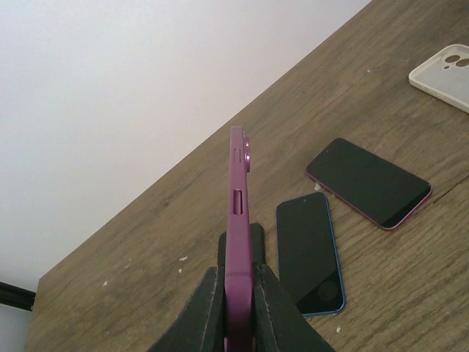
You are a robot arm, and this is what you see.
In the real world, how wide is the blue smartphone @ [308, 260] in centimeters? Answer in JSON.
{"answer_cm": 7.0}
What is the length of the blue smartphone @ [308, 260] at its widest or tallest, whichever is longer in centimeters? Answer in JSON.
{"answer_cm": 14.6}
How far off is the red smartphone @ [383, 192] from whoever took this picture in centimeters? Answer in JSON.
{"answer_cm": 32.8}
